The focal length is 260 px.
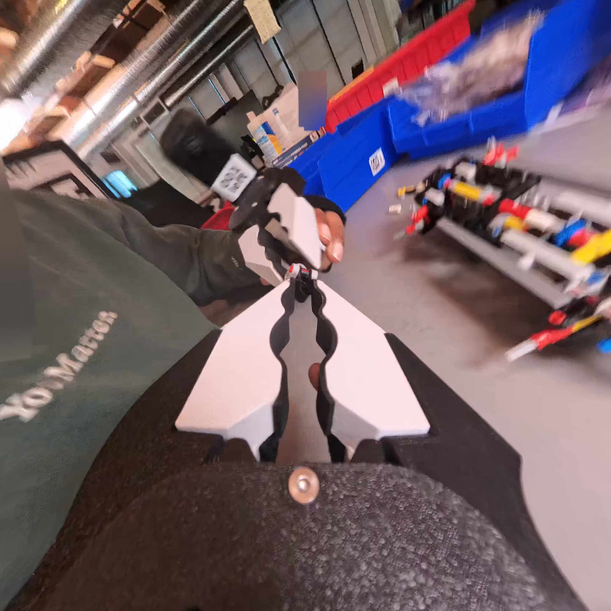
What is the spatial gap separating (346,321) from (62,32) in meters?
4.336

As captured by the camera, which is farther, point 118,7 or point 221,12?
point 221,12

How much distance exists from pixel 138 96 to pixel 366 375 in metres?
7.164

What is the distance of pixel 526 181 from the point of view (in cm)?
18.1

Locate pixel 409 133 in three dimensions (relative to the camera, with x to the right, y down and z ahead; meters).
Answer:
(0.175, -0.292, 0.434)

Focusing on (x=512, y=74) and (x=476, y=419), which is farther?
(x=512, y=74)

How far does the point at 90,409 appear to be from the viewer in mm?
195

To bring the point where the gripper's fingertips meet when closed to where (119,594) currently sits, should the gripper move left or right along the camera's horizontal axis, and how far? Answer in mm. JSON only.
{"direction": "left", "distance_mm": 27}

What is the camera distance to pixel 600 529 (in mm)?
100

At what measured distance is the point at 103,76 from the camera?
453.7 cm

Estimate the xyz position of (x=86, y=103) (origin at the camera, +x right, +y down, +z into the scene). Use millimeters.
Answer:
(-3879, -3575, 4538)

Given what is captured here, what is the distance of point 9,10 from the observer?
2.765 m

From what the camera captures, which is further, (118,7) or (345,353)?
(118,7)

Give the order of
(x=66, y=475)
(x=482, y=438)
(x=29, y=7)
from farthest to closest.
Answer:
(x=29, y=7)
(x=66, y=475)
(x=482, y=438)

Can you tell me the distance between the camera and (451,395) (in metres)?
0.072

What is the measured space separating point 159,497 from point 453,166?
0.311m

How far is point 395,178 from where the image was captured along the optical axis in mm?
470

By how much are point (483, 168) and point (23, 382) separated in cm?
39.0

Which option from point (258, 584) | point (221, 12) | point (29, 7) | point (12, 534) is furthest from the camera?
point (221, 12)

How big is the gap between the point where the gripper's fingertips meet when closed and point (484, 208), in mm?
153

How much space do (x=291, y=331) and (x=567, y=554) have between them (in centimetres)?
24.3

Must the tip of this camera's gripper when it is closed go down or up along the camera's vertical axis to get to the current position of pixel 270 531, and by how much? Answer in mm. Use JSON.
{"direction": "down", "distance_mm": 53}

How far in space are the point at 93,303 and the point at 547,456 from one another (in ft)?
1.179

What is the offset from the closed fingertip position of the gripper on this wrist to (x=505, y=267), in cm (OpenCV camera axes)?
(12.3, -0.9, 0.5)

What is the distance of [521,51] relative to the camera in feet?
1.158

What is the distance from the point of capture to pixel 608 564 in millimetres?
94

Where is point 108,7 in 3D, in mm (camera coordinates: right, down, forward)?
(-1957, -2967, 2549)
